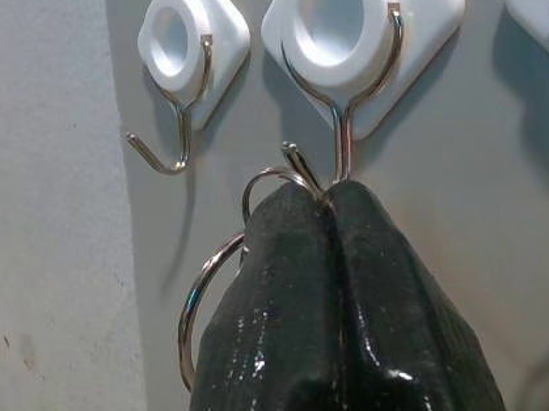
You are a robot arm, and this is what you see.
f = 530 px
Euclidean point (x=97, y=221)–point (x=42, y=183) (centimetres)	5.4
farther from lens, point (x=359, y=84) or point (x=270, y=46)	point (x=270, y=46)
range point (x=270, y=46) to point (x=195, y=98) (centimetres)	3.3
